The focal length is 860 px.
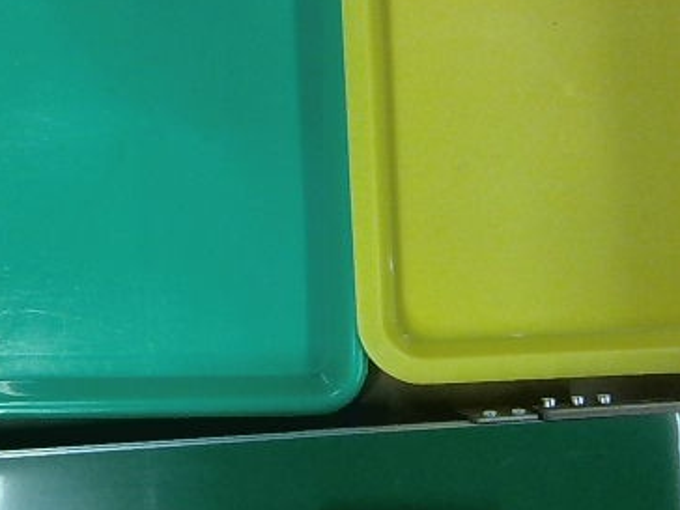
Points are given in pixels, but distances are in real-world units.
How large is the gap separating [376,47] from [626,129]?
0.157 meters

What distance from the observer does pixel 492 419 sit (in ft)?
1.447

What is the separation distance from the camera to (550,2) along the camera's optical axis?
524 mm

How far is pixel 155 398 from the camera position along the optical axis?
481mm

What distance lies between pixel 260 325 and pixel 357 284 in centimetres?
6.5

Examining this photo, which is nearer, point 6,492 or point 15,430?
point 6,492

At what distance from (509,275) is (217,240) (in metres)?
0.173

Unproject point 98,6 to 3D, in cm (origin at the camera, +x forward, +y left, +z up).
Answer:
(51.4, 14.2, 14.5)

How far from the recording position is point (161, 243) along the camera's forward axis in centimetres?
50.6

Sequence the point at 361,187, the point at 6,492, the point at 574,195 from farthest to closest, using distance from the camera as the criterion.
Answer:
the point at 574,195, the point at 361,187, the point at 6,492

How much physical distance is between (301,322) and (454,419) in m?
0.107

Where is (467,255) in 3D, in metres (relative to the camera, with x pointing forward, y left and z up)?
(0.513, -0.075, 0.000)

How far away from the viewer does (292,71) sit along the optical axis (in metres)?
0.515

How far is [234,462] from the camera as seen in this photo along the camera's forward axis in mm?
432

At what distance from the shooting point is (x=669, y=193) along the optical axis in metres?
0.520

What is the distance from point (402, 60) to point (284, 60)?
0.069 meters

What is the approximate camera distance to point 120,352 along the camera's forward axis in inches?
19.71

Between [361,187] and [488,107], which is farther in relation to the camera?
[488,107]

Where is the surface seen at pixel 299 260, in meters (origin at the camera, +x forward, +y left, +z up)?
(0.508, 0.024, -0.003)

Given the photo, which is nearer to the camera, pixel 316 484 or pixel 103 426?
pixel 316 484

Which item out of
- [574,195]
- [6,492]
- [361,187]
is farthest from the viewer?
[574,195]

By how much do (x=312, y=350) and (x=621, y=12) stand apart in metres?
0.271

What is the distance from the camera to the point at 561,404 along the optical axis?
0.448 m
